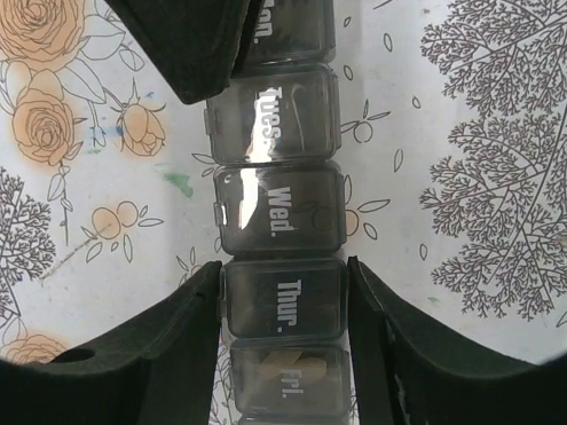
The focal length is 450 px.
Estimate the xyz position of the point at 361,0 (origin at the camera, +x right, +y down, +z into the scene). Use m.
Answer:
(0.025, -0.068, 0.143)

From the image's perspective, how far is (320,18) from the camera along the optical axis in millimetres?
124

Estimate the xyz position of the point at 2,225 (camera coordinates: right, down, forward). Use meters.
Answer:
(-0.113, 0.005, 0.181)

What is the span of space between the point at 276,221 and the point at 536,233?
0.087 m

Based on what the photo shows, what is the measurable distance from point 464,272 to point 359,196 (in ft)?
0.147

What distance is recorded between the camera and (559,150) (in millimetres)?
141

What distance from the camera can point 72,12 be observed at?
0.523 feet

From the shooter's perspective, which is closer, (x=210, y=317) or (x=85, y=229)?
(x=210, y=317)

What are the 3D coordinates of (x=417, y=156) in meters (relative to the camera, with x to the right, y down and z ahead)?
(0.045, -0.019, 0.149)

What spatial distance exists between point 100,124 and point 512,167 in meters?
0.145

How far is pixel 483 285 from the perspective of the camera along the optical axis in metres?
0.153

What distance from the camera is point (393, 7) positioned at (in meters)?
0.142

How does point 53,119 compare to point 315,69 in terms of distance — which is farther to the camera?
point 53,119

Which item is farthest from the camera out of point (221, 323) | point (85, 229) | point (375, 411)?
point (85, 229)

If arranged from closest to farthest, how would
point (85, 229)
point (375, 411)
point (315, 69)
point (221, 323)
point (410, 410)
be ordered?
point (410, 410) < point (375, 411) < point (315, 69) < point (221, 323) < point (85, 229)

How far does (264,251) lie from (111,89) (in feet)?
0.270

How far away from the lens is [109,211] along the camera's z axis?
0.172 m

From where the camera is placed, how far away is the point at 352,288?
5.47 inches

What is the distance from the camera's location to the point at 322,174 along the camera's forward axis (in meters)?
0.134

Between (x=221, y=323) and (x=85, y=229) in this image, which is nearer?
(x=221, y=323)

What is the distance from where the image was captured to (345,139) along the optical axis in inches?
5.98

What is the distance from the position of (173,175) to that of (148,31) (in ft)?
0.237

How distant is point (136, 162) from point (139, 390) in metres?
0.113
